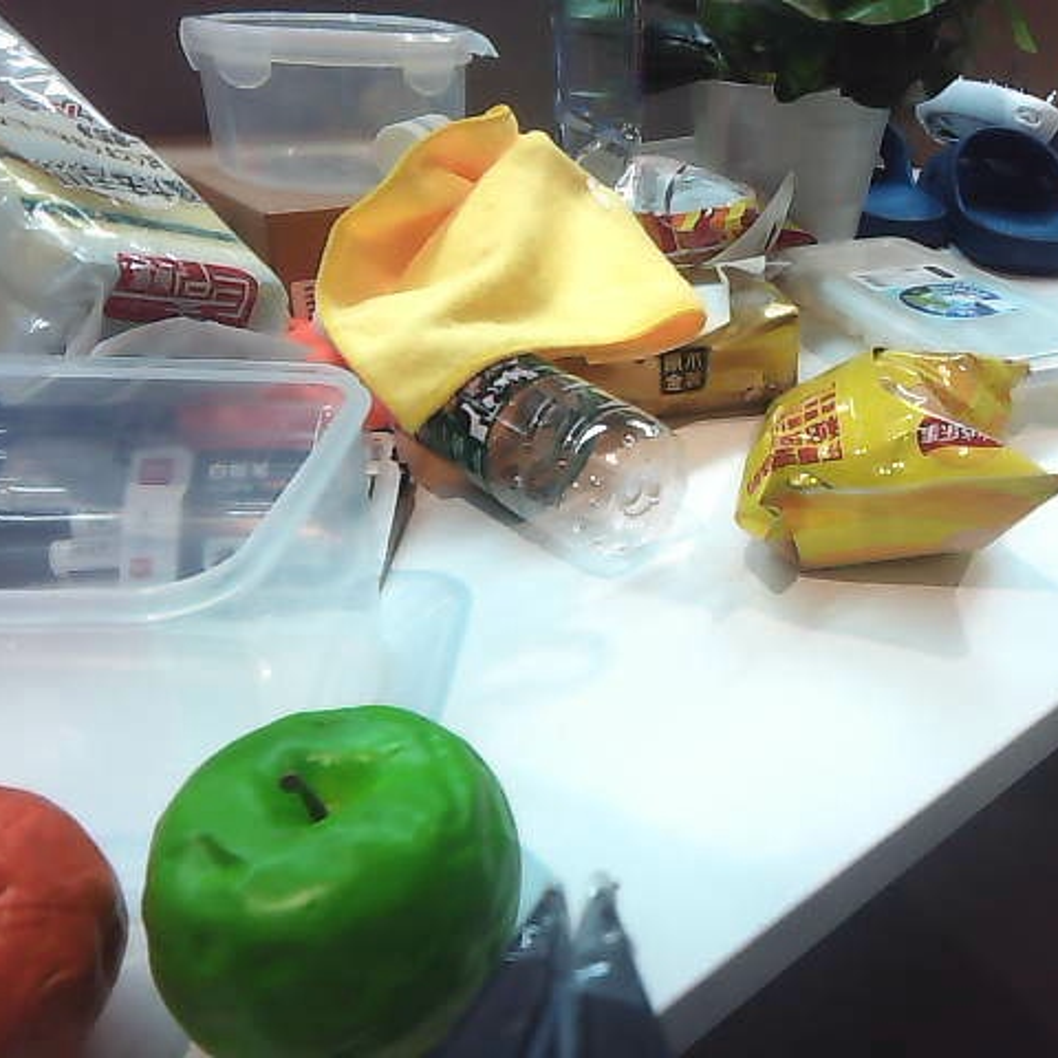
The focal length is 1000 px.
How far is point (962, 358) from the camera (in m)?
0.48
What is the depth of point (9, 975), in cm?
19.2
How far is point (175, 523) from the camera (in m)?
0.40
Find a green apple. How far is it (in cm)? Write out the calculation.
Position in the image: (329, 884)
Endpoints: (146, 881), (521, 881)
Apparent size = 521 − 146 = 375 px
Physical size ≈ 7.6 cm
Depth = focal length × physical size / apparent size = 1000 × 7.6 / 375 = 20.3 cm
